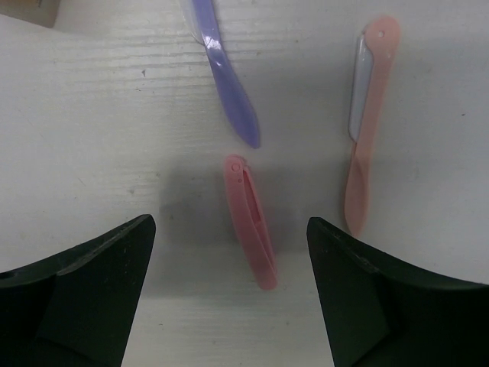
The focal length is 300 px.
Q: After mirroring the image left-to-right, would the pink stick at column 251, row 226 sit to the right or left of the peach stick at column 367, row 130?
A: Right.
Q: Seen from behind a backlit sign showing this photo, does the peach stick at column 367, row 130 appear to the right or left of the purple stick at column 228, row 83?
A: Left.
Q: If this image were a map with north pointing up, which of the pink stick at column 251, row 226 or the purple stick at column 228, row 83 would lie further north?
A: The purple stick.
